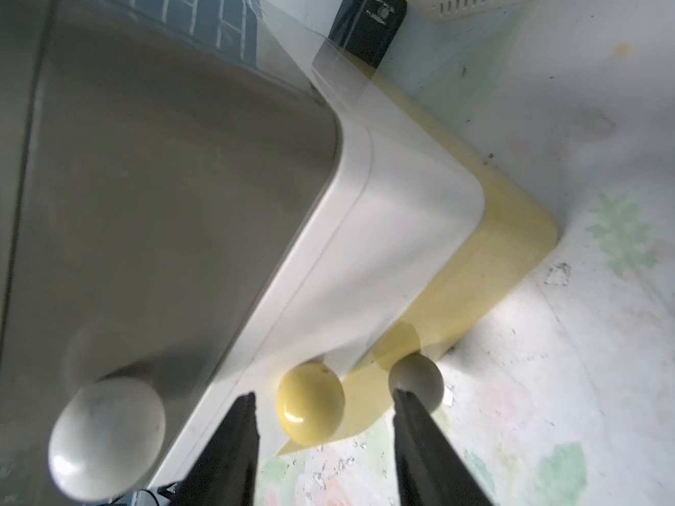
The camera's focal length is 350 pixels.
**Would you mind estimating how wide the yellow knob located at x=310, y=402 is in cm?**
approximately 2.6 centimeters

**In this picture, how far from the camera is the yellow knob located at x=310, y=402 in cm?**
approximately 13.1 centimeters

